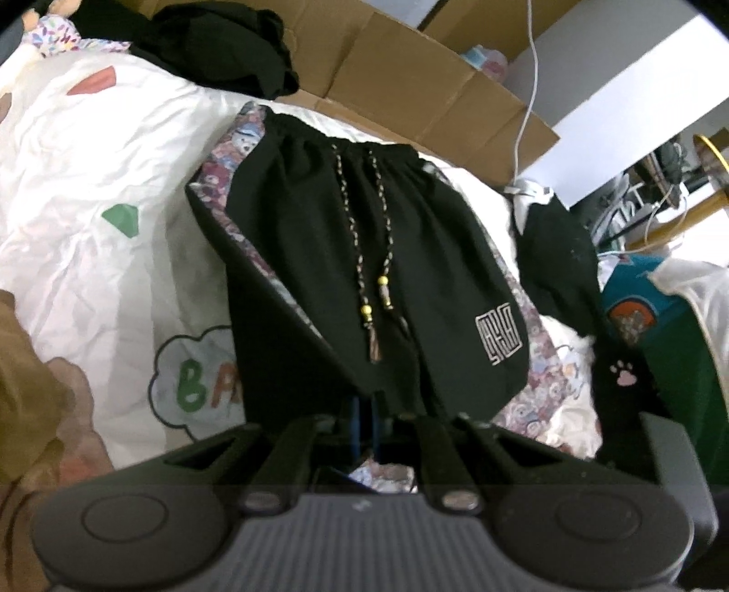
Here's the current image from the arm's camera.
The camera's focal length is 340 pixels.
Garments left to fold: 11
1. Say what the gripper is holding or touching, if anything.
Possibly the black garment's lower edge
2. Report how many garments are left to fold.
11 garments
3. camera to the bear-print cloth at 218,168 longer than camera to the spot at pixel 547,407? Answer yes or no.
no
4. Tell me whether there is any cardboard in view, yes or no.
Yes, there is.
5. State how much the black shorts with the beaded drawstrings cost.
I can't tell what the shorts cost from a photo.
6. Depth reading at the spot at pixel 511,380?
46.0 centimetres
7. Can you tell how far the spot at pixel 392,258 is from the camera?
41.7 centimetres
